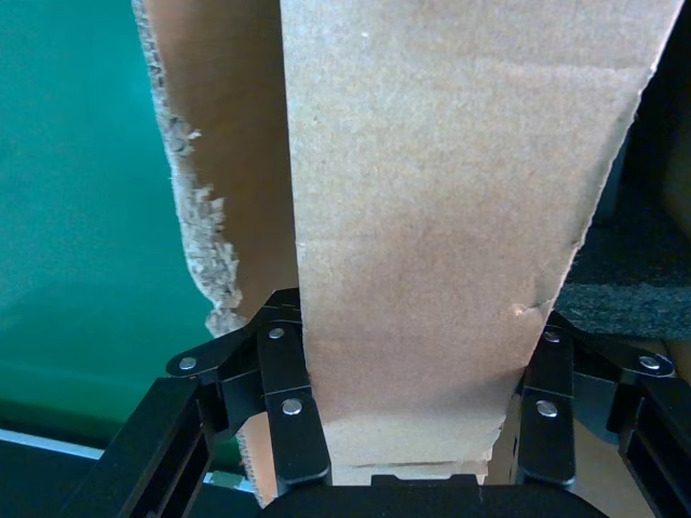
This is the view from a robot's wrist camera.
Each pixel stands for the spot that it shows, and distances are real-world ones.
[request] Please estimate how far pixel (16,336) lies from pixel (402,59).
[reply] 2.27 m
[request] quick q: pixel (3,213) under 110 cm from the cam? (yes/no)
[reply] no
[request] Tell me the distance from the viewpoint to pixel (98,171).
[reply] 1.42 m
